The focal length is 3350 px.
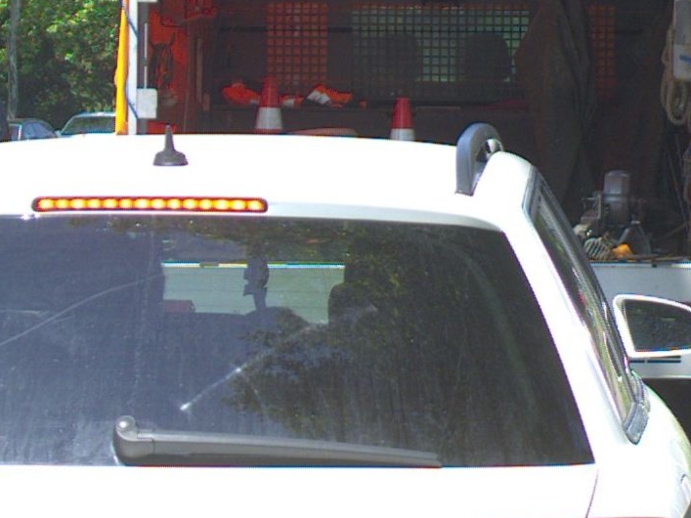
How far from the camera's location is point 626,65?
48.3 ft

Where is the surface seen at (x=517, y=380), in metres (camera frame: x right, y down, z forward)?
(0.22, 0.16, 4.36)

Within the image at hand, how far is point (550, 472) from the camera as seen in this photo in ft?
14.8

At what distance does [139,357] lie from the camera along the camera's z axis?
6505 mm

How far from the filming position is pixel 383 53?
591 inches

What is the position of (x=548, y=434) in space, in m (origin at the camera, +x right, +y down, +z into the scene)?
(0.27, 0.23, 4.46)

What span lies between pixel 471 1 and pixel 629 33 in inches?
29.6

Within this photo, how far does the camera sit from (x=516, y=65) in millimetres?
15019

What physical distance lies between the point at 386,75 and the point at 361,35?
0.21 m

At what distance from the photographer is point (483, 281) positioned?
4623 millimetres

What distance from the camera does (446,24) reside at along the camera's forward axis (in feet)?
49.3

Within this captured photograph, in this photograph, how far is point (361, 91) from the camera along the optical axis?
49.3ft

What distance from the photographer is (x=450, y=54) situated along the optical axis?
15.0 metres

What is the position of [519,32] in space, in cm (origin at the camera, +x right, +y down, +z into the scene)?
(78, -101, 1498)
